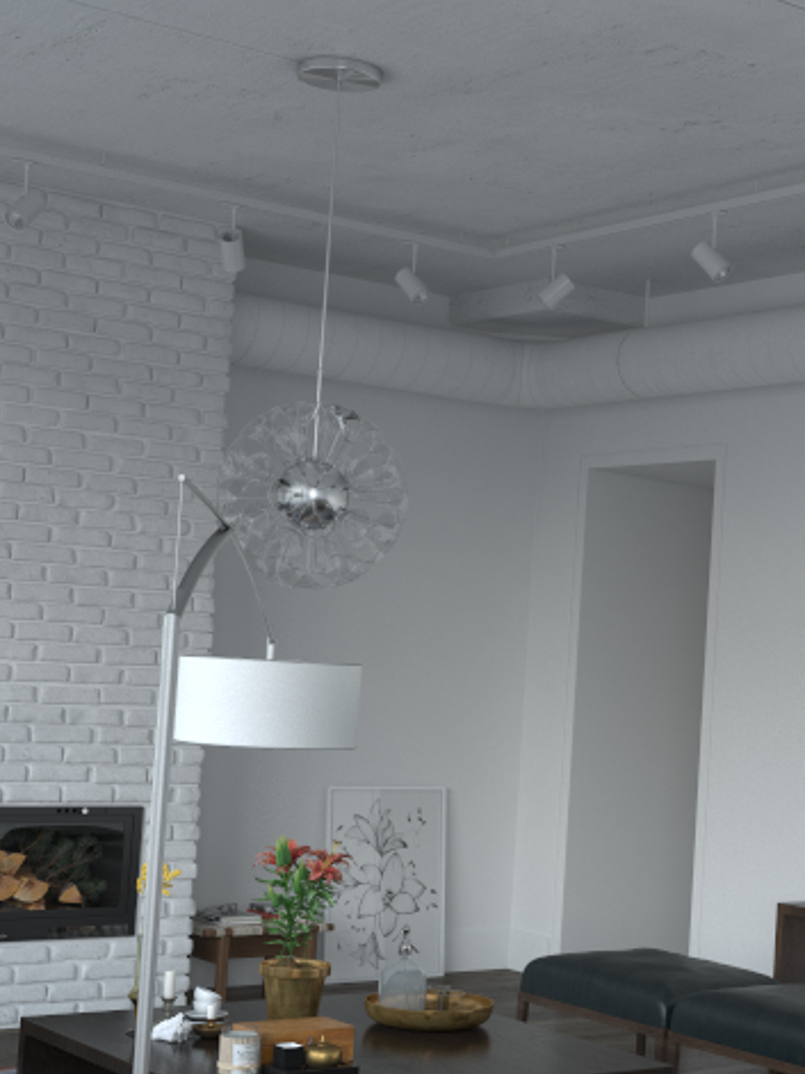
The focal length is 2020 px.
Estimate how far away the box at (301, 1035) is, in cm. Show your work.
Edge pixels: (231, 1027), (355, 1027)
Physical size ≈ 33.0 cm
Size in the image = 355 − 231 = 124 px
Distance = focal length × physical size ÷ size in the image = 2020 × 33.0 ÷ 124 = 537.6 cm
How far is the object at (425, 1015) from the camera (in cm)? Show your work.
Edge pixels: (366, 1014), (493, 1007)
Physical size ≈ 38.2 cm
Size in the image = √((493 − 366)² + (1014 − 1007)²) = 127 px
Distance = focal length × physical size ÷ size in the image = 2020 × 38.2 ÷ 127 = 607.6 cm
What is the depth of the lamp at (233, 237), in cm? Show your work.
Edge pixels: (233, 208), (241, 272)
Physical size ≈ 24.2 cm
Size in the image = √((241 − 233)² + (272 − 208)²) = 64 px
Distance = focal length × physical size ÷ size in the image = 2020 × 24.2 ÷ 64 = 763.8 cm
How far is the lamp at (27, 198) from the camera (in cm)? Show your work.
Edge pixels: (31, 164), (8, 224)
Physical size ≈ 22.2 cm
Size in the image = √((31 − 8)² + (224 − 164)²) = 64 px
Distance = focal length × physical size ÷ size in the image = 2020 × 22.2 ÷ 64 = 700.7 cm
